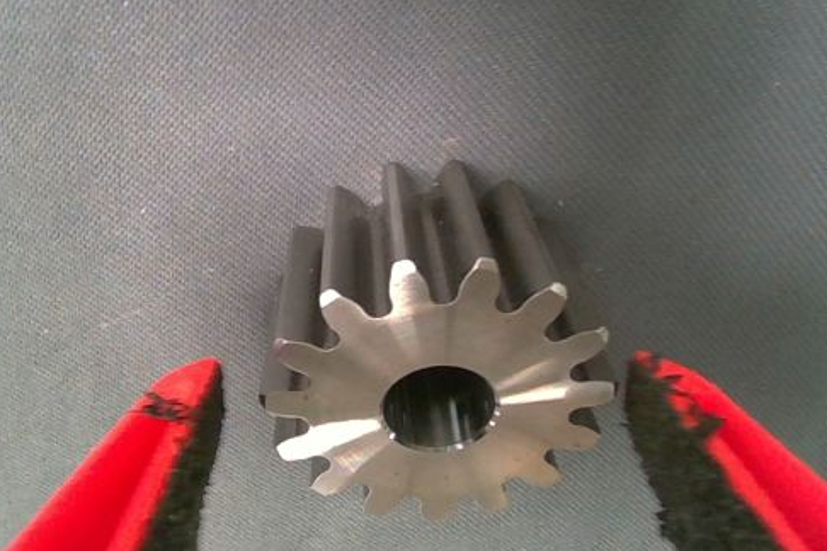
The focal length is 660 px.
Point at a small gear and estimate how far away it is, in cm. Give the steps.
Pixel: (436, 402)
Endpoints: (391, 509), (511, 192)
Span in the image = √((511 − 391)² + (509 − 192)²) = 339 px
Real span ≈ 4.9 cm
Distance = focal length × real span ÷ span in the image = 660 × 4.9 ÷ 339 = 9.5 cm
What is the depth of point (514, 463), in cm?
9.1
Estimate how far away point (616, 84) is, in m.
0.10
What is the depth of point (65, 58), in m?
0.09
